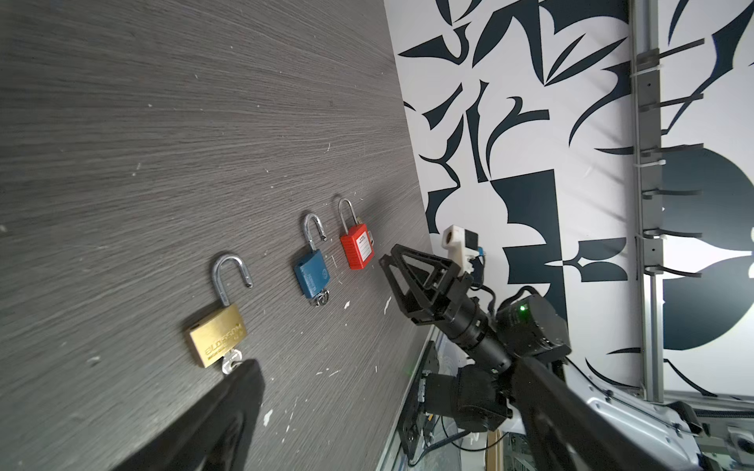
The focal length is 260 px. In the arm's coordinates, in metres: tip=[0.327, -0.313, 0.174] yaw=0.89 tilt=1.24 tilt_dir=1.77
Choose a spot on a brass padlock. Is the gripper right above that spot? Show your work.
Brass padlock: at (216, 334)
Spot straight below the gripper: (158, 357)
Gap right in the image ≈ 0.027 m
Gap up in the image ≈ 0.011 m
Image right, in the arm's axes = (cos(yaw), sin(yaw)) = (cos(0.89), sin(0.89)) = (0.629, 0.777)
Image up, in the arm's axes = (-sin(yaw), cos(yaw)) = (-0.777, 0.629)
Move = gap right × image right + gap up × image up = 0.027 × (0.629, 0.777) + 0.011 × (-0.777, 0.629) = (0.008, 0.028) m
Goal = tip + move = (0.327, -0.313) + (0.008, 0.028) = (0.335, -0.285) m
Length of the move = √(0.008² + 0.028²) = 0.029 m
Lined up (within 0.02 m)? 0.029 ≥ 0.02, so no
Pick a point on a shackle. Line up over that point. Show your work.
Shackle: at (229, 256)
Spot straight below the gripper: (158, 357)
Gap right in the image ≈ 0.027 m
Gap up in the image ≈ 0.065 m
Image right, in the arm's axes = (cos(yaw), sin(yaw)) = (cos(0.89), sin(0.89)) = (0.629, 0.777)
Image up, in the arm's axes = (-sin(yaw), cos(yaw)) = (-0.777, 0.629)
Move = gap right × image right + gap up × image up = 0.027 × (0.629, 0.777) + 0.065 × (-0.777, 0.629) = (-0.034, 0.062) m
Goal = tip + move = (0.327, -0.313) + (-0.034, 0.062) = (0.293, -0.251) m
Length of the move = √((-0.034)² + 0.062²) = 0.071 m
Lined up already (within 0.02 m)? 0.071 ≥ 0.02, so no
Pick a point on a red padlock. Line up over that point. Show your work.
Red padlock: at (357, 241)
Spot straight below the gripper: (158, 357)
Gap right in the image ≈ 0.179 m
Gap up in the image ≈ 0.114 m
Image right, in the arm's axes = (cos(yaw), sin(yaw)) = (cos(0.89), sin(0.89)) = (0.629, 0.777)
Image up, in the arm's axes = (-sin(yaw), cos(yaw)) = (-0.777, 0.629)
Move = gap right × image right + gap up × image up = 0.179 × (0.629, 0.777) + 0.114 × (-0.777, 0.629) = (0.024, 0.211) m
Goal = tip + move = (0.327, -0.313) + (0.024, 0.211) = (0.351, -0.102) m
Length of the move = √(0.024² + 0.211²) = 0.212 m
Lined up already (within 0.02 m)? 0.212 ≥ 0.02, so no
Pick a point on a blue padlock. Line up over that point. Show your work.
Blue padlock: at (312, 273)
Spot straight below the gripper: (158, 357)
Gap right in the image ≈ 0.111 m
Gap up in the image ≈ 0.065 m
Image right, in the arm's axes = (cos(yaw), sin(yaw)) = (cos(0.89), sin(0.89)) = (0.629, 0.777)
Image up, in the arm's axes = (-sin(yaw), cos(yaw)) = (-0.777, 0.629)
Move = gap right × image right + gap up × image up = 0.111 × (0.629, 0.777) + 0.065 × (-0.777, 0.629) = (0.019, 0.127) m
Goal = tip + move = (0.327, -0.313) + (0.019, 0.127) = (0.346, -0.186) m
Length of the move = √(0.019² + 0.127²) = 0.128 m
Lined up already (within 0.02 m)? 0.128 ≥ 0.02, so no
